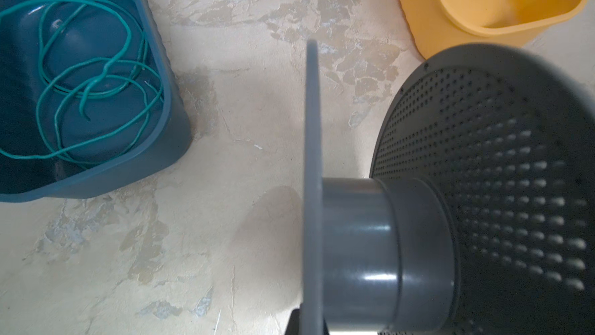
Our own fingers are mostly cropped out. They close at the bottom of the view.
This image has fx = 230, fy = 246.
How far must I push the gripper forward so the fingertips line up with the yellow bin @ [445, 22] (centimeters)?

Around 20.2 cm.

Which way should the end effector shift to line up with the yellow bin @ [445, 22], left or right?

Right.

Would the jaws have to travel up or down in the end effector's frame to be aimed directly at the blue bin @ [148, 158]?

Up.

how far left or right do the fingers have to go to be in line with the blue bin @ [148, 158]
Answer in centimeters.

Left by 13.5 cm.

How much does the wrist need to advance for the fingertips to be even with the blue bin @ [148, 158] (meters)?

Around 0.126 m.

